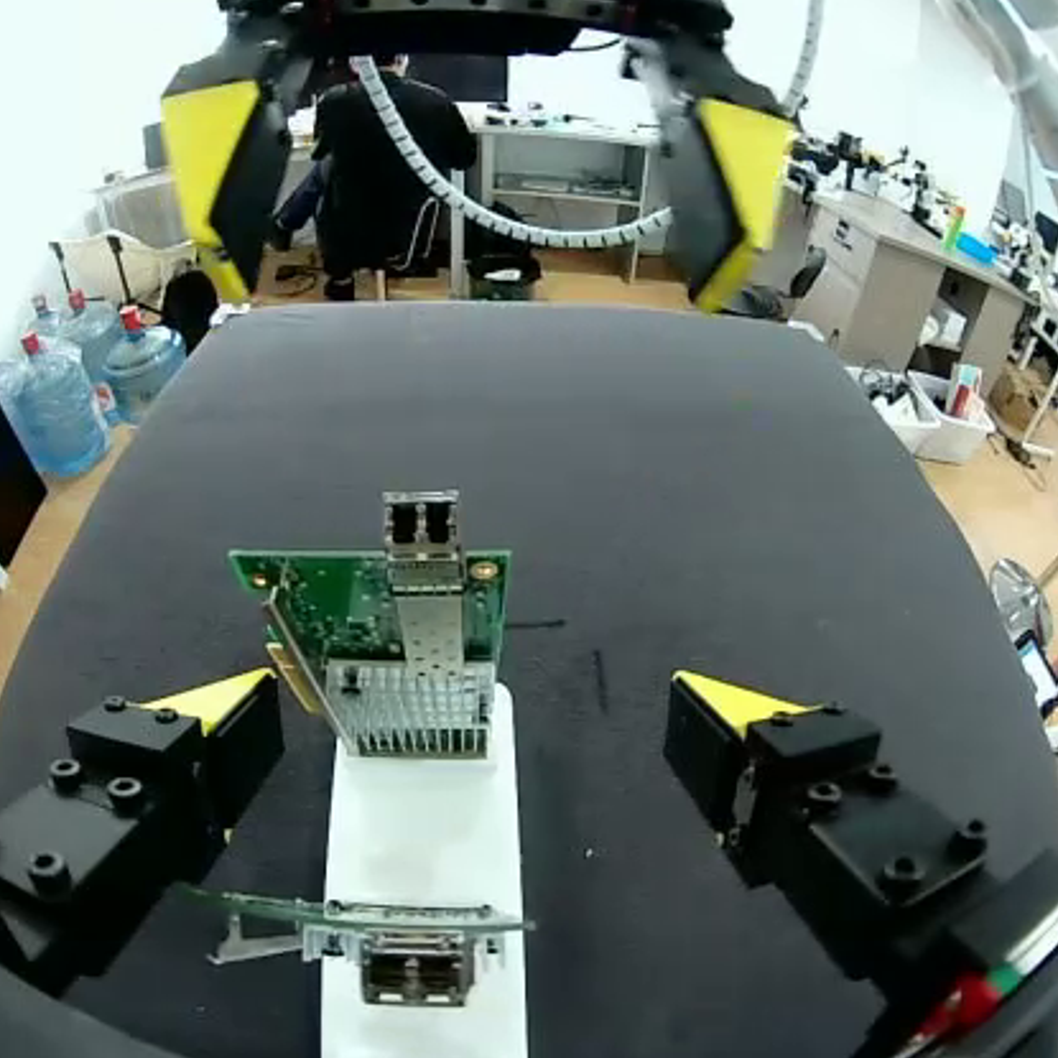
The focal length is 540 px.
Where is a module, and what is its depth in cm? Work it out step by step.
Pixel: (386, 638)
Edges: (268, 624), (503, 624)
Apparent size = 503 - 268 = 235 px
Actual size ≈ 5.9 cm
Distance from the camera = focal length × actual size / apparent size = 540 × 5.9 / 235 = 13.6 cm
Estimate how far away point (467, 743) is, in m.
0.195
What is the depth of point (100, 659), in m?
0.242
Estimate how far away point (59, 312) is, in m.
1.489
